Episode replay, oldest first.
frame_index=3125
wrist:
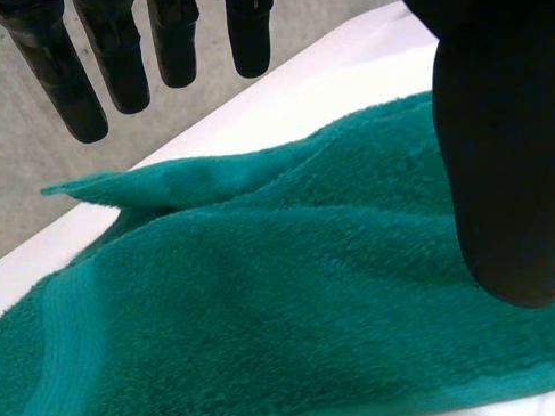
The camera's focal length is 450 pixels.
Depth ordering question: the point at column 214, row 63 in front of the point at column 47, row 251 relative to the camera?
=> no
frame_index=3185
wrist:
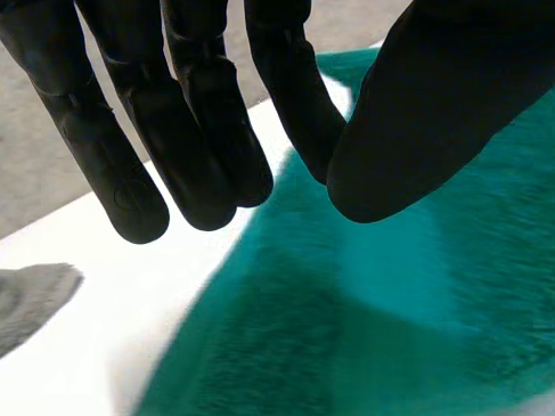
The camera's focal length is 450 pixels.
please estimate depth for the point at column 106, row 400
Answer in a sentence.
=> That's 0.166 meters.
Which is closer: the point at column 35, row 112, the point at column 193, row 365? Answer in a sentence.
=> The point at column 193, row 365 is closest.
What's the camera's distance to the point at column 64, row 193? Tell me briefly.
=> Somewhere near 0.542 meters.
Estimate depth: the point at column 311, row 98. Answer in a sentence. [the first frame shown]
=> I'd estimate 0.505 meters.
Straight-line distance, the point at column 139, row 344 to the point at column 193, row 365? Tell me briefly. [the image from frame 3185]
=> approx 0.038 meters
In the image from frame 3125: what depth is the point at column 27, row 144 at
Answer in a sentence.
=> The depth is 0.520 meters.
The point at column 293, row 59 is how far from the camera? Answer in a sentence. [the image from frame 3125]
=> That's 0.787 meters.
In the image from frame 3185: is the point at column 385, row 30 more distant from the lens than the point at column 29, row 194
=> yes
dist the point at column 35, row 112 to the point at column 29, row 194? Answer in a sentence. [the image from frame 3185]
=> The distance is about 0.097 meters.
